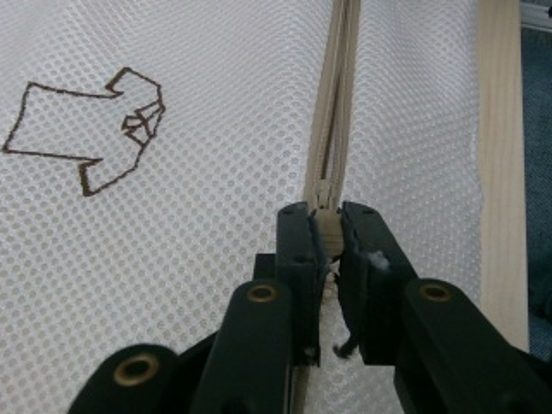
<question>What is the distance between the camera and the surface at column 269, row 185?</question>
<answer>5.7 in.</answer>
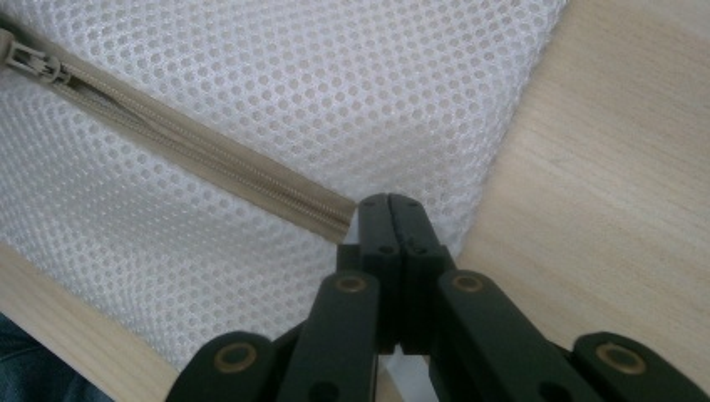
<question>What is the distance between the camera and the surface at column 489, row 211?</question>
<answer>4.7 in.</answer>
